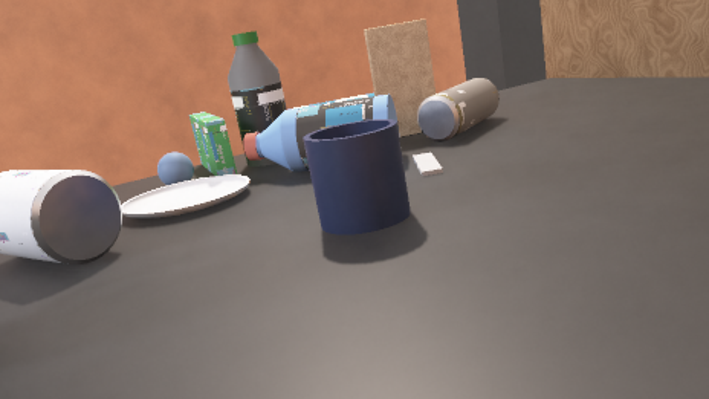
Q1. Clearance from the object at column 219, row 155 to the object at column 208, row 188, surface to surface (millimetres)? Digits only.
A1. 25

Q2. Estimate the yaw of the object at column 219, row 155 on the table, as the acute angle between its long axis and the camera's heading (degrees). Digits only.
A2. 19

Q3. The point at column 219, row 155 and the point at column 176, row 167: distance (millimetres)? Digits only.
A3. 49

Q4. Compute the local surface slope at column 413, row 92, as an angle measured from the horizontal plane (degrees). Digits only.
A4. 90

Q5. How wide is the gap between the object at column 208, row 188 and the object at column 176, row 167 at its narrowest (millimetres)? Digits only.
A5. 17

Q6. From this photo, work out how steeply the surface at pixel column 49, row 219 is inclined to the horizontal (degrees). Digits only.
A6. 90

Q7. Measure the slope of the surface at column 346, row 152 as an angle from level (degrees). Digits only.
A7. 90

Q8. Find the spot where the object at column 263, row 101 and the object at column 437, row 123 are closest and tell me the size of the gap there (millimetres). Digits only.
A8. 162

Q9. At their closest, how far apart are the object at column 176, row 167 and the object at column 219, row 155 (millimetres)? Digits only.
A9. 23

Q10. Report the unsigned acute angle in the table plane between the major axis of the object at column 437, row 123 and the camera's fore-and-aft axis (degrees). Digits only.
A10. 35

